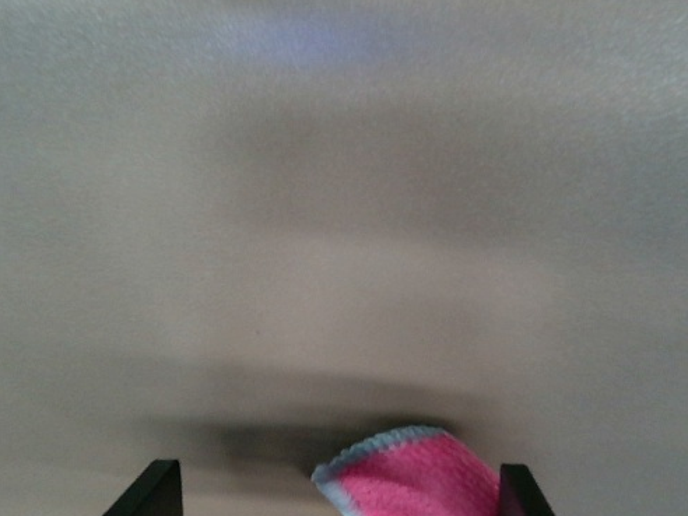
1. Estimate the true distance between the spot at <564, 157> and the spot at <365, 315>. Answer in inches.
2.6 inches
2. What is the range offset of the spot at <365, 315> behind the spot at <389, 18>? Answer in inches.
0.9 inches
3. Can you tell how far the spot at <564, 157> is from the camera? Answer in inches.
5.1 inches
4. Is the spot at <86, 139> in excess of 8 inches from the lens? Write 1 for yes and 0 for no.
0
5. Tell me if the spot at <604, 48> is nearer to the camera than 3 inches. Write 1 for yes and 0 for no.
0
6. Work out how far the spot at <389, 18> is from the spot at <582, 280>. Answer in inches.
3.2 inches
